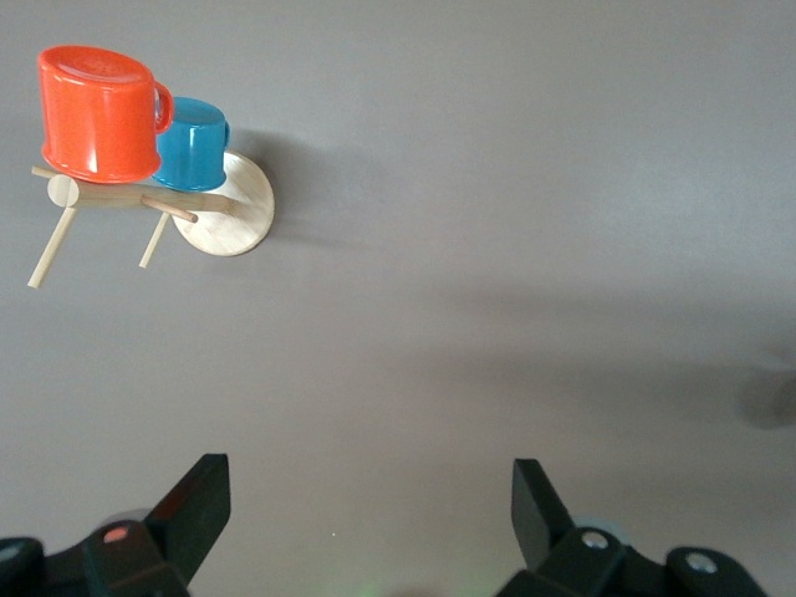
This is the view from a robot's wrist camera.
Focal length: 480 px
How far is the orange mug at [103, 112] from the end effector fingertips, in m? 0.305 metres
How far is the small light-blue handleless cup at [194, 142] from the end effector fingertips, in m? 0.405 metres
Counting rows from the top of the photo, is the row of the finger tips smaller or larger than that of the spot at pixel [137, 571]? smaller
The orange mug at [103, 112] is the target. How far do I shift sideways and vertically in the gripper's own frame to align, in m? left by 0.186 metres, up by 0.174 metres
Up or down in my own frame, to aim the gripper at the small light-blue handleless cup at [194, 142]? up
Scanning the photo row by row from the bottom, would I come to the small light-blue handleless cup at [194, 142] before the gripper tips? no
